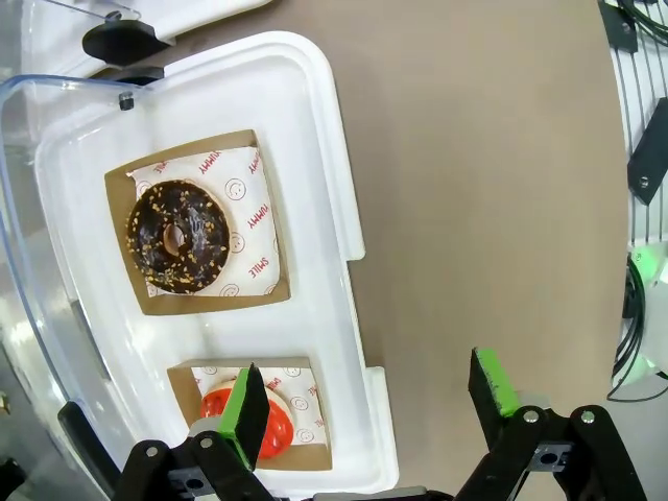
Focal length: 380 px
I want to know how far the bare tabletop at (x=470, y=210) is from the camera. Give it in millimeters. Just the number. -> 288
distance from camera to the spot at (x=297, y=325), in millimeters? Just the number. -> 325
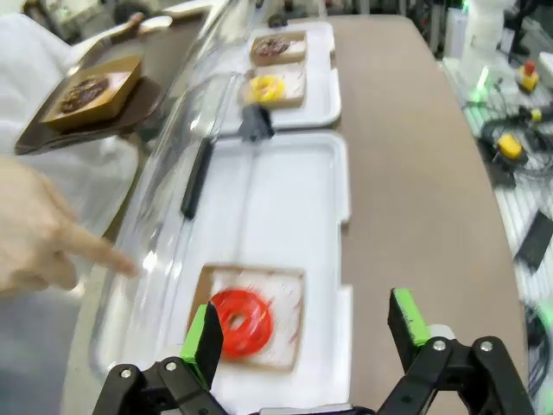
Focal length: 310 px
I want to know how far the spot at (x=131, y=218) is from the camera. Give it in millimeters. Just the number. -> 305
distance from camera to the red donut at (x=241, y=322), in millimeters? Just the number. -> 368
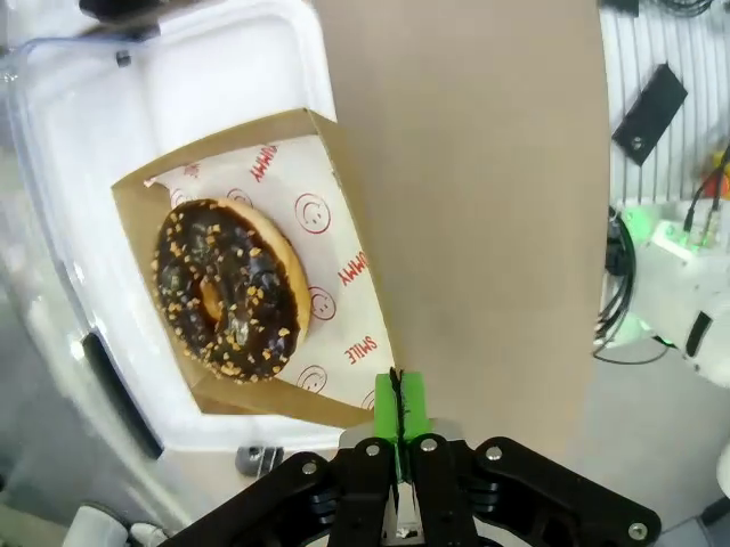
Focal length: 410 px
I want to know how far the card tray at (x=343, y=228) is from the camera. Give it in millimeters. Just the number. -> 159
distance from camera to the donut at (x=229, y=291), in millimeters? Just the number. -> 162
